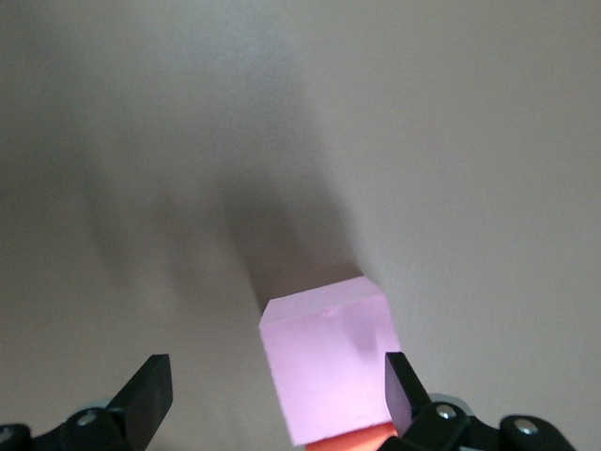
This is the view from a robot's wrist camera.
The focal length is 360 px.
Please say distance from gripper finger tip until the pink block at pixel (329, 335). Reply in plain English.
The straight-line distance between the gripper tips and the pink block at pixel (329, 335) is 1.0 in.
